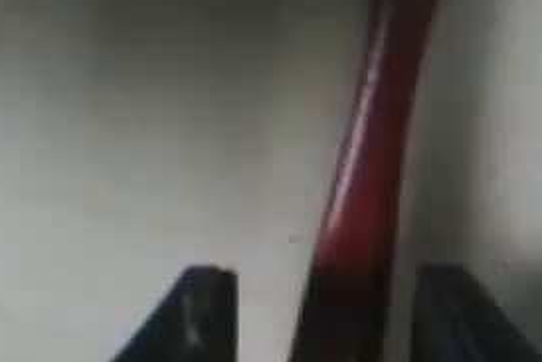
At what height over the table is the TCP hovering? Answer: 1.9 centimeters.
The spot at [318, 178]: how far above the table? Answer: 0.0 centimeters.
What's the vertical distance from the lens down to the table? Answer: 13.0 centimeters.
